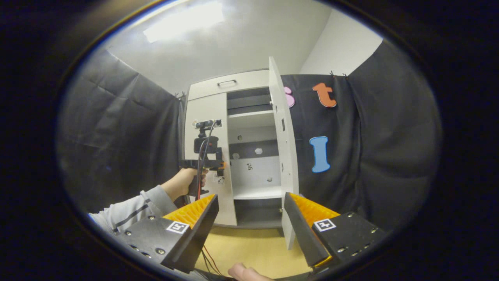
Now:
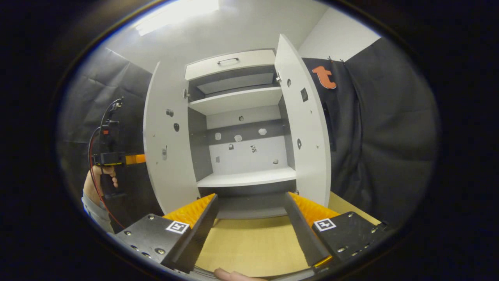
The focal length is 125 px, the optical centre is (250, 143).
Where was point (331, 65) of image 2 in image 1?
[333, 80]
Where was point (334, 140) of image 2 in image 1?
[331, 159]
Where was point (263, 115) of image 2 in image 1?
[260, 135]
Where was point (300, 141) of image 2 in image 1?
[283, 165]
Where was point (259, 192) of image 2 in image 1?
[252, 207]
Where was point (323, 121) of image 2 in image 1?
[294, 151]
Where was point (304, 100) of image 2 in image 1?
[283, 129]
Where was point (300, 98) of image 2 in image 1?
[281, 127]
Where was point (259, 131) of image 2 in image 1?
[256, 150]
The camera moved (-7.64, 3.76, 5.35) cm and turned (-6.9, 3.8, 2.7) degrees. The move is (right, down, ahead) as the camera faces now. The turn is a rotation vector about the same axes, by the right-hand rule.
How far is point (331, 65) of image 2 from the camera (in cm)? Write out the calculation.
Match in image 1: (333, 80)
Lens distortion: too large to triangulate
Estimated depth ≈ 78.2 cm
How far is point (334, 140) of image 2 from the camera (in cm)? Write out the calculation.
Match in image 1: (331, 159)
Lens distortion: too large to triangulate
Estimated depth ≈ 81.5 cm
